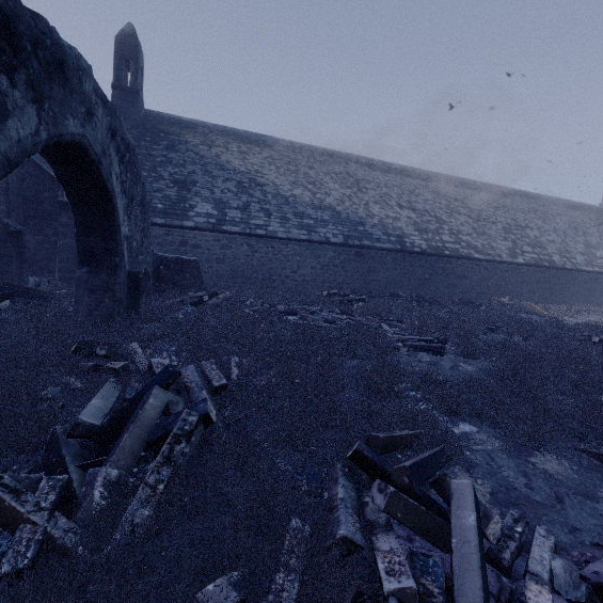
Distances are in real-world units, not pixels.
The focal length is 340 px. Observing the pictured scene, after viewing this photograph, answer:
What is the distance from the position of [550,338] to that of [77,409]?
40.0ft

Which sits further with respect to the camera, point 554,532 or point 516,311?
point 516,311

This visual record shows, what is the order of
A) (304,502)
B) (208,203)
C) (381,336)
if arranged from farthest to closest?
(208,203), (381,336), (304,502)

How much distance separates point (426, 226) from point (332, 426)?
59.2 ft

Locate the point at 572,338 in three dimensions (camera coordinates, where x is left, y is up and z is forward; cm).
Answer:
(-878, -118, 1088)

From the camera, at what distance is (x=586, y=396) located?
222 inches

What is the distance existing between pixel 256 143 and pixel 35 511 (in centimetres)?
2067

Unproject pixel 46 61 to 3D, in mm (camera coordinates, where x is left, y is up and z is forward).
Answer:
(2922, 2765, 3868)

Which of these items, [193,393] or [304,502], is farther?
[193,393]

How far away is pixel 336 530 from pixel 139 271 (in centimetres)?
758

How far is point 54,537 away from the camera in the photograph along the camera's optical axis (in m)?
2.40

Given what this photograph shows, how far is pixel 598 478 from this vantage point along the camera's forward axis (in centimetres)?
409

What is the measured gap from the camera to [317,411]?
438 centimetres

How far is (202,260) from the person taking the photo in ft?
48.8

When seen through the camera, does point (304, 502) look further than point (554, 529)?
No

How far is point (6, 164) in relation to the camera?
11.4 feet

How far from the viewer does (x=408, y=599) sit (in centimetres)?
203

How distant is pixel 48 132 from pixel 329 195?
15768mm

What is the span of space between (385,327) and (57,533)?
9.50 m

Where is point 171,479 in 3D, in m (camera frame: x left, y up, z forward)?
(1.06, -1.44, 2.89)

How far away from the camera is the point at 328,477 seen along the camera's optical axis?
352cm

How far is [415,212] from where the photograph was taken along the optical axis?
20495 millimetres

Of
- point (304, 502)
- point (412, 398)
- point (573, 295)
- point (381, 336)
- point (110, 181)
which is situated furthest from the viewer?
point (573, 295)
